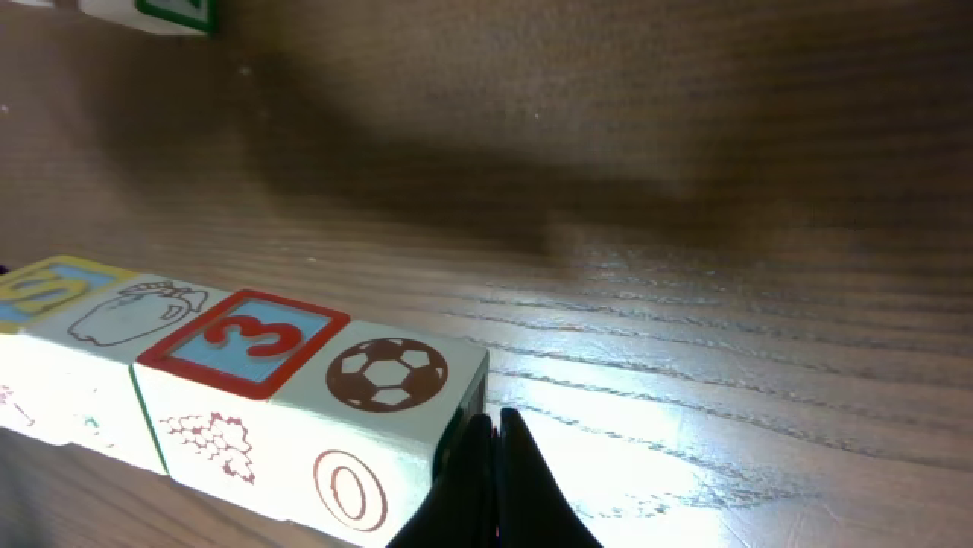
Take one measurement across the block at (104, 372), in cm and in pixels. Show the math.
Real size ≈ 4.1 cm
Edge pixels: (79, 444), (138, 276)
Size in the image = √((138 − 79)² + (444 − 276)²) = 178 px
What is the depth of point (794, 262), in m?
0.122
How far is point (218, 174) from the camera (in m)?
0.199
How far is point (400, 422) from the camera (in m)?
0.083
